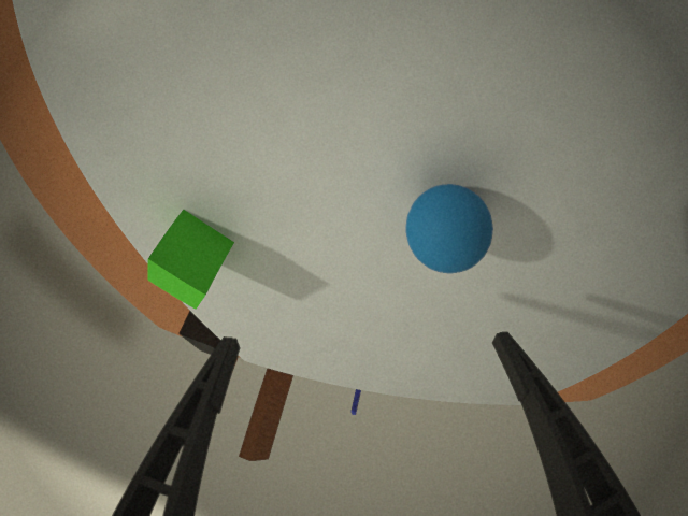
1. Compute the norm of the vector from the ball at x=449, y=228 to point x=442, y=28.
approximately 7.5 cm
2. What's the depth of the ball at x=449, y=228 in this frame?
approximately 9.9 cm
3. Is the cube at x=188, y=259 more than 8 cm from where the picture was taken?
yes
4. Tell me how much more distant point x=80, y=163 is than point x=266, y=167.
approximately 2.4 cm
